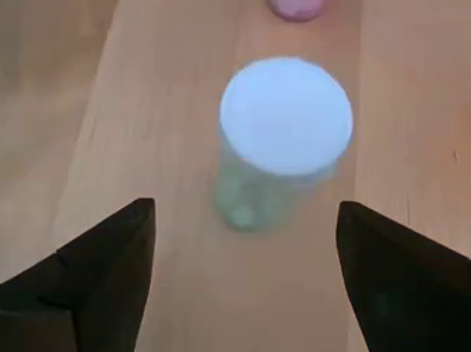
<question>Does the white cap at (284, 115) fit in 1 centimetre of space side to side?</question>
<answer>No</answer>
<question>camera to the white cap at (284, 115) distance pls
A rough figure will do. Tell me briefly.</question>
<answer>Seen from the camera, the white cap at (284, 115) lies at a depth of 9 centimetres.</answer>
